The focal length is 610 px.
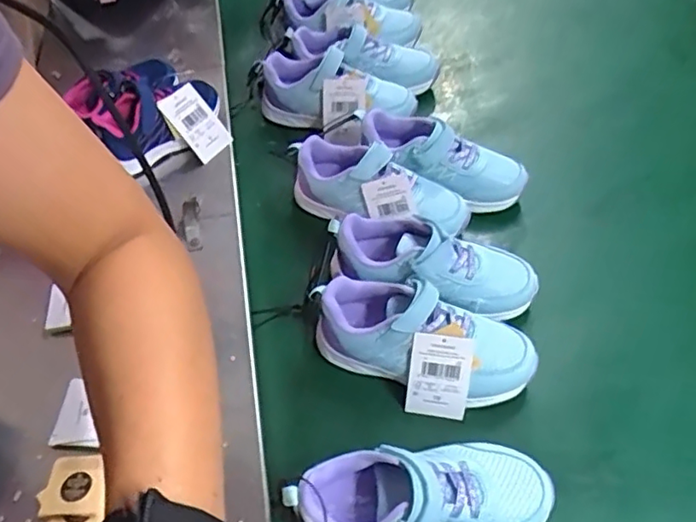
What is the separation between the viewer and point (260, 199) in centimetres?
67.4

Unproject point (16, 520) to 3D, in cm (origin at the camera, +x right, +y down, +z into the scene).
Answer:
(-24.4, 19.1, 44.7)

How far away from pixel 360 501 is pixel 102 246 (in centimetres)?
28.6

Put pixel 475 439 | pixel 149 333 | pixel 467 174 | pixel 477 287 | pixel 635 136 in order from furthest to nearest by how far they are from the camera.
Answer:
pixel 635 136 → pixel 467 174 → pixel 477 287 → pixel 475 439 → pixel 149 333

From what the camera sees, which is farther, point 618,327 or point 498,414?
point 618,327

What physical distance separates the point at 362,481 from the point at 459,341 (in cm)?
13.2

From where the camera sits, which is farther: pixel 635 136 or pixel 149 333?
pixel 635 136

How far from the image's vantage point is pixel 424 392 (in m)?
0.51

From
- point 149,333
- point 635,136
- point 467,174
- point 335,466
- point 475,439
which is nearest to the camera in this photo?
point 149,333

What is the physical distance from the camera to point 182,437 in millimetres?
246

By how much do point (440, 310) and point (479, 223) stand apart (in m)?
0.17

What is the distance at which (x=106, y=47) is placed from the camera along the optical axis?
83.7cm

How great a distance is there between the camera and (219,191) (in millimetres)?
645

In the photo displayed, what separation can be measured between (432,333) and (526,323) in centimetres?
12.4

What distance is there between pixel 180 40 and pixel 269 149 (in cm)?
35.5

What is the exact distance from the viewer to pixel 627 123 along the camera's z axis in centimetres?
73.7

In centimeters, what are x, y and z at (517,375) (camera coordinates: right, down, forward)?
(13.9, 9.4, 49.9)

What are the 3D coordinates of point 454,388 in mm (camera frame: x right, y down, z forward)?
(88, 105, 500)

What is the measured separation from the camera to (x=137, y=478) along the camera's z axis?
226mm

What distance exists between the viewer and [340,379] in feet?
1.78

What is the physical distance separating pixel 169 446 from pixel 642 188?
2.023 ft

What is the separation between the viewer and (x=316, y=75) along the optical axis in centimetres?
70.2
